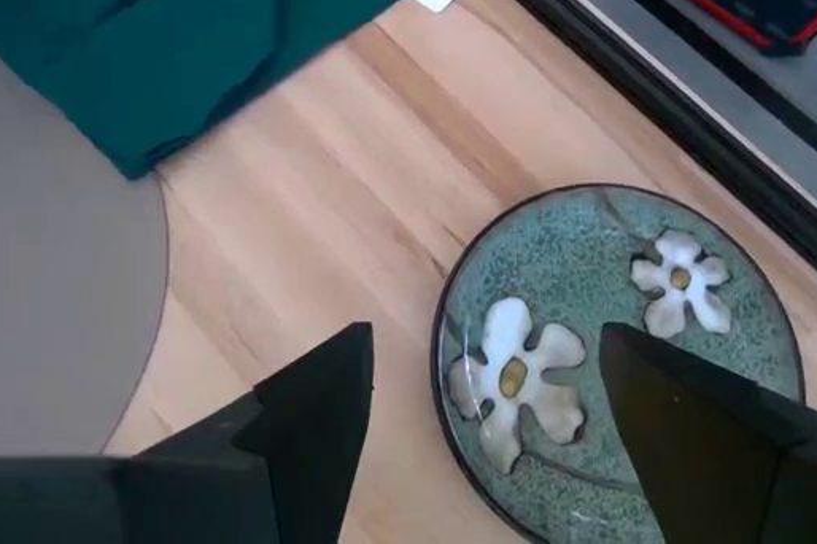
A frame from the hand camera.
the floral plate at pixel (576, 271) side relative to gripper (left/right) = right
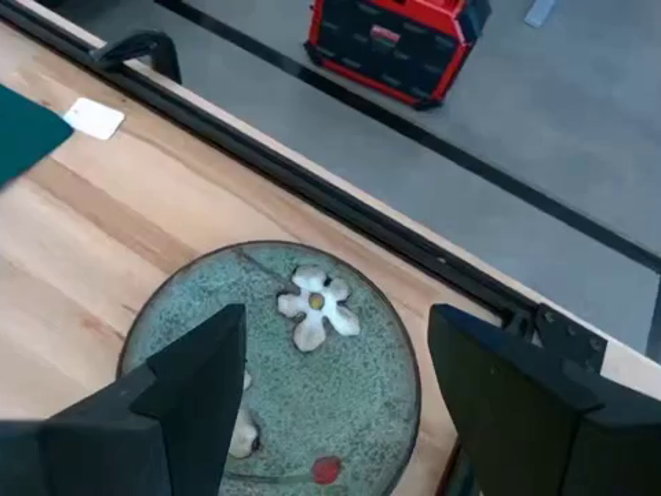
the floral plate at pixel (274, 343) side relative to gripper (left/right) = left
